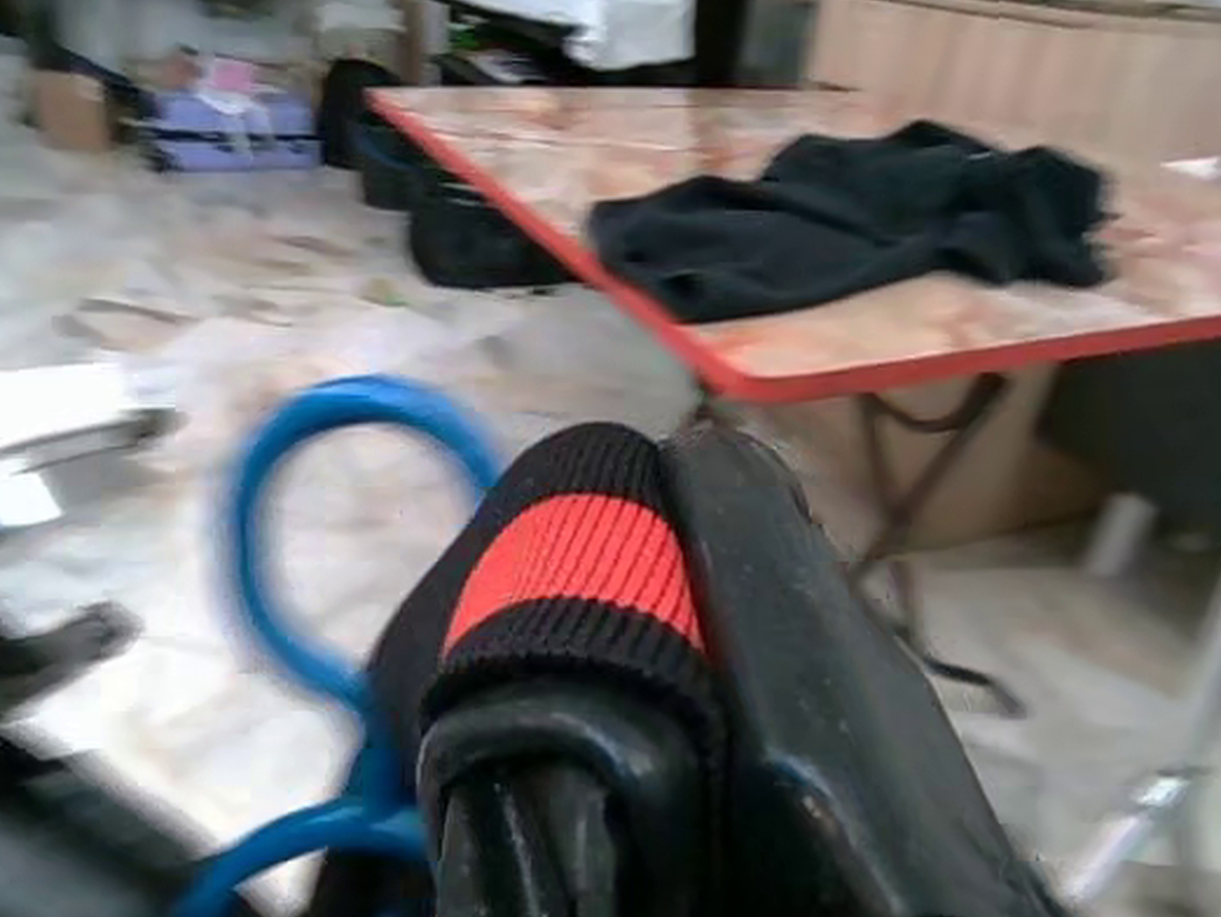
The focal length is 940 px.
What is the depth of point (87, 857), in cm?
19.8
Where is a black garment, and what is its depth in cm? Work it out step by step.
Location: (843, 216)
Edge pixels: (594, 241), (1099, 195)
Size in the image = √((1099 - 594)² + (241 - 195)²) = 507 px
Real size ≈ 37.7 cm
Distance = focal length · real size / size in the image = 940 · 37.7 / 507 = 69.9 cm
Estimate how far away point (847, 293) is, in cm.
66.6
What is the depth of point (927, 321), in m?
0.628
